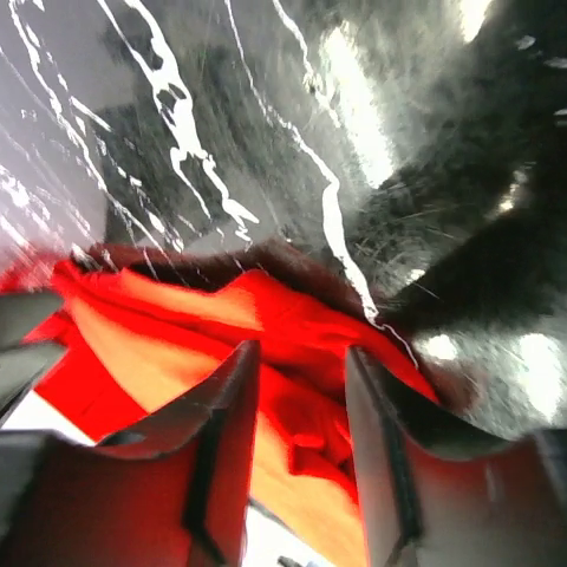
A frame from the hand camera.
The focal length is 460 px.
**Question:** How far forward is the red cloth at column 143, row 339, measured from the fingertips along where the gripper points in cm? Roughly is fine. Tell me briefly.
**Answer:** Roughly 4 cm ahead of the tips.

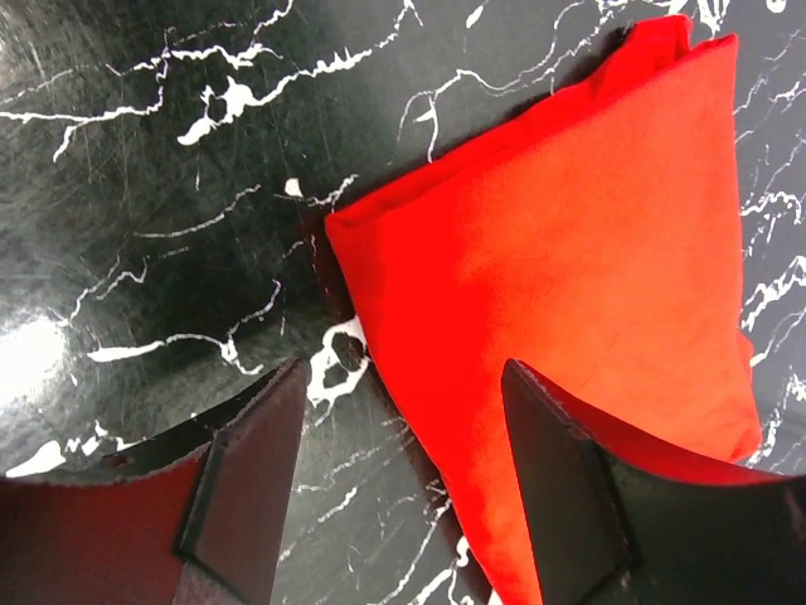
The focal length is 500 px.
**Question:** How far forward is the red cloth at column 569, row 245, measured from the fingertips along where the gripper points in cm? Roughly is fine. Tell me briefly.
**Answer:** Roughly 6 cm ahead of the tips.

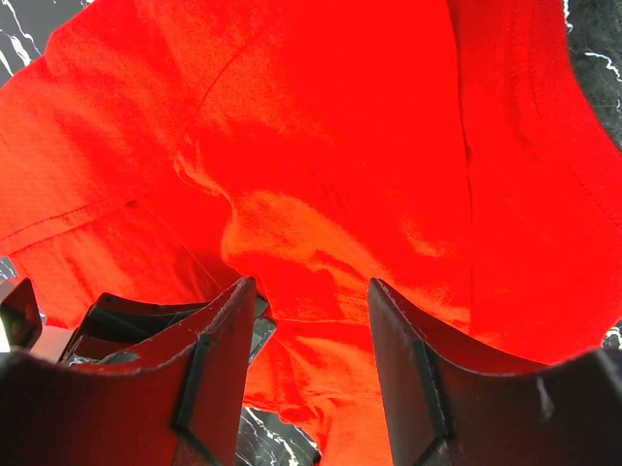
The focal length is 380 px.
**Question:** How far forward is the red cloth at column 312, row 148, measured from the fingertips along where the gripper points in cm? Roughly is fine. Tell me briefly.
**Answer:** Roughly 9 cm ahead of the tips.

